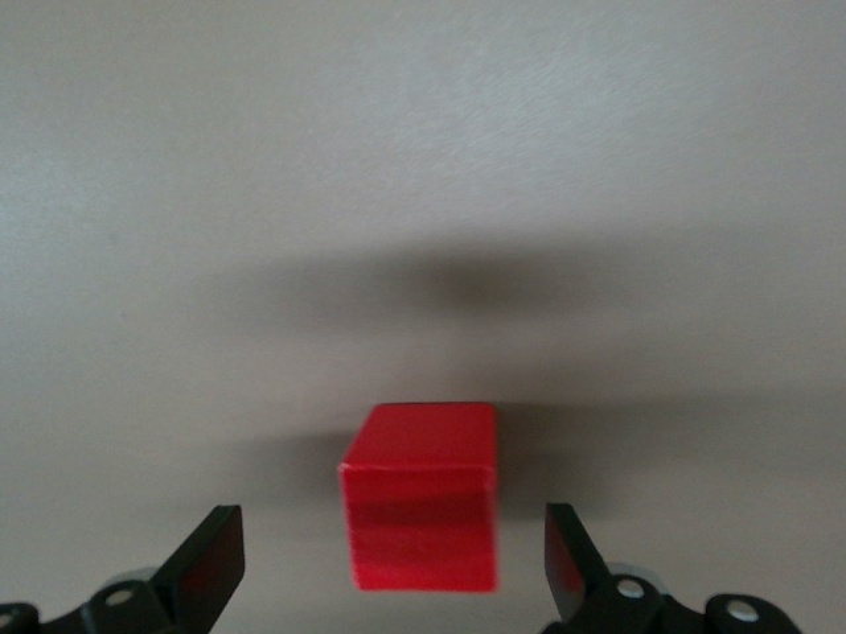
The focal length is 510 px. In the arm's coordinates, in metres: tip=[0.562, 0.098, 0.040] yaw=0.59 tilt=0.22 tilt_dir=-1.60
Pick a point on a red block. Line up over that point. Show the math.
Red block: at (418, 468)
Where the gripper would land: (395, 516)
Gap right in the picture ≈ 0.008 m
Gap up in the picture ≈ 0.017 m
Picture right, in the arm's axes = (cos(yaw), sin(yaw)) = (cos(0.59), sin(0.59)) = (0.831, 0.556)
Picture up, in the arm's axes = (-sin(yaw), cos(yaw)) = (-0.556, 0.831)
Move = gap right × picture right + gap up × picture up = 0.008 × (0.831, 0.556) + 0.017 × (-0.556, 0.831) = (-0.003, 0.019) m
Target = tip + move = (0.562, 0.098) + (-0.003, 0.019) = (0.559, 0.117) m
Length of the move = √((-0.003)² + 0.019²) = 0.019 m
Lined up before the move (within 0.02 m)? 0.019 < 0.02, so yes
